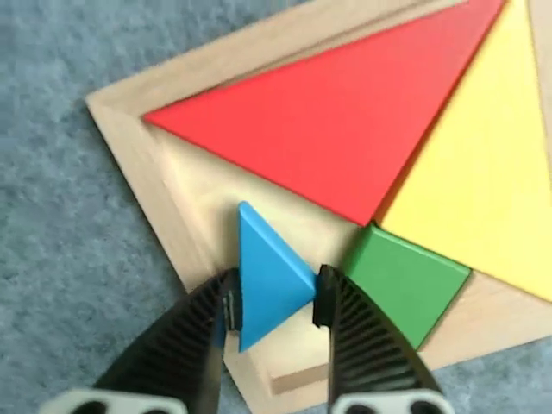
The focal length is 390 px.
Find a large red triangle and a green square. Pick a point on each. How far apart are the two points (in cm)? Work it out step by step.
Large red triangle: pixel (336, 121), depth ≈ 10.2 cm
Green square: pixel (401, 280), depth ≈ 11.9 cm
Offset across the image ≈ 5.0 cm
Depth offset = 11.9 - 10.2 = 1.7 cm
Distance = sqrt(offset across the image^2 + depth offset^2) = sqrt(5.0^2 + 1.7^2) = 5.3 cm
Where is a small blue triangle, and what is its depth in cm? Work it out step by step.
Position in the image: (266, 277)
Edges: (239, 276), (315, 275)
Apparent span = sqrt((315 - 239)^2 + (276 - 275)^2) = 76 px
Real span ≈ 2.3 cm
Depth = focal length * real span / apparent span = 390 * 2.3 / 76 = 11.8 cm
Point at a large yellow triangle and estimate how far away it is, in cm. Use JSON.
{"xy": [483, 172], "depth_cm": 10.8}
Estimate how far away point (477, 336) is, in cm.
12.9
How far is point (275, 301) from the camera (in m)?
0.12
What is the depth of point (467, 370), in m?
0.14
